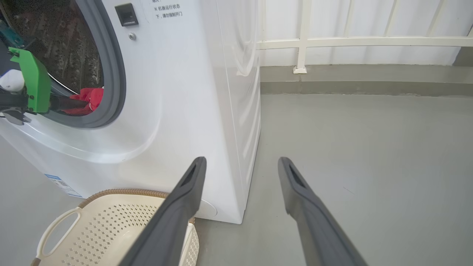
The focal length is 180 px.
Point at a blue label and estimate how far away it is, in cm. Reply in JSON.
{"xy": [60, 184], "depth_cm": 53.7}
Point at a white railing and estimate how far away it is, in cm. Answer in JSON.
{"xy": [303, 40], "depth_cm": 95.3}
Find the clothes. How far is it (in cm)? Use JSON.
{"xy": [90, 98], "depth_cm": 35.0}
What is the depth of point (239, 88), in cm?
33.8
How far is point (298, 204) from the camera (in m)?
0.079
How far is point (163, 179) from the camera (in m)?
0.384
